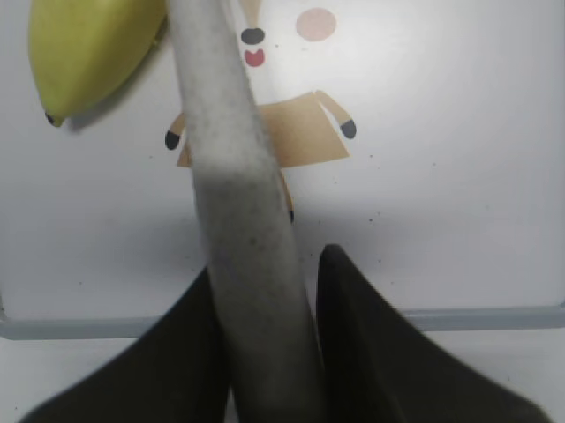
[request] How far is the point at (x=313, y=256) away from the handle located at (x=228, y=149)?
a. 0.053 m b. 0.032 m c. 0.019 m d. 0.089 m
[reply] d.
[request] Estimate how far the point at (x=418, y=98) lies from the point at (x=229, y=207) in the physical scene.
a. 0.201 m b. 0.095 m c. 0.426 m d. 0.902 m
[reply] b.
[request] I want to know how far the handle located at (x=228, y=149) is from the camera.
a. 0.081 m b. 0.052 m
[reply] a.
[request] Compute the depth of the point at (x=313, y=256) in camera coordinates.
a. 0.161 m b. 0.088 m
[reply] a.
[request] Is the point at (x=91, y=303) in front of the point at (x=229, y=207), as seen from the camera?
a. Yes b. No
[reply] b.
